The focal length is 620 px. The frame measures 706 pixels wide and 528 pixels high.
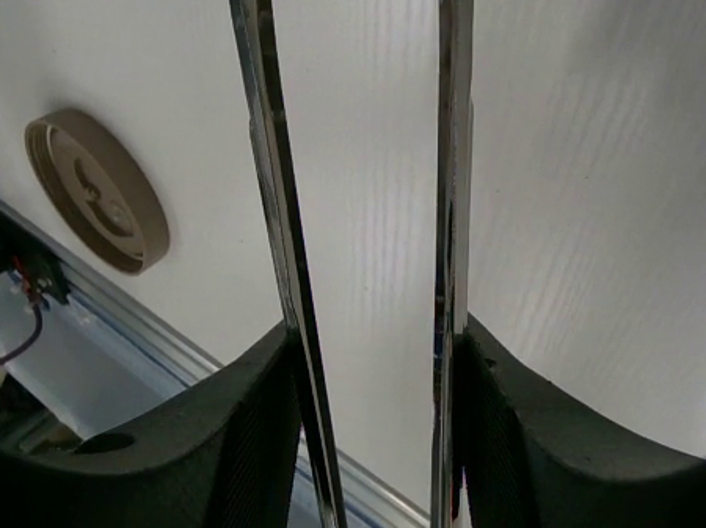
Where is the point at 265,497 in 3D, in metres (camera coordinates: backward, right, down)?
(-0.093, -0.013, 0.035)

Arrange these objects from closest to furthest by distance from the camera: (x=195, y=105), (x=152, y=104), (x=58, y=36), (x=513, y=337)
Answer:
(x=513, y=337) < (x=195, y=105) < (x=152, y=104) < (x=58, y=36)

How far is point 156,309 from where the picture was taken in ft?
1.65

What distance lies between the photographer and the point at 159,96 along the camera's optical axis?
311 millimetres

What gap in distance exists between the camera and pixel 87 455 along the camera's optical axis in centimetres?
6.8

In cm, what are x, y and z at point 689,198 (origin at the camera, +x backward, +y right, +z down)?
(-16.5, 9.4, -1.8)

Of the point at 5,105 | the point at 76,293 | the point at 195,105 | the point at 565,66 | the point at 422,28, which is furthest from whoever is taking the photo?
the point at 76,293

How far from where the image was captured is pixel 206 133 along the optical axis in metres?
0.30

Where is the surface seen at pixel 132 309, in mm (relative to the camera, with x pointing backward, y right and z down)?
(-535, -186, 38)

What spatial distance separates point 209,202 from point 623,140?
0.23 metres

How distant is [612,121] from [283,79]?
0.13 metres

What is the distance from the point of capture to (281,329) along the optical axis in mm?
128

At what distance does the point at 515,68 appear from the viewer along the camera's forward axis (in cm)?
17.7

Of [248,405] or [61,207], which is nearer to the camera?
[248,405]

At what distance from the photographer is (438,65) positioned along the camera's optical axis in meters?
0.19

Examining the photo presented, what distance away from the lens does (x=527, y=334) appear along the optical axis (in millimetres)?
241

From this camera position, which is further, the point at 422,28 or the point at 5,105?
the point at 5,105

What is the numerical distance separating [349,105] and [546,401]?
6.47 inches

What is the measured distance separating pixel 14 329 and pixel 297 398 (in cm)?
91.7

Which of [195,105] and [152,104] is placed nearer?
[195,105]

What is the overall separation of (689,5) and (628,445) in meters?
0.12

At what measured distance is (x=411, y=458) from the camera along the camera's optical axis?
1.213 feet

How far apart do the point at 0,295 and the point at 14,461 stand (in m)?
0.92
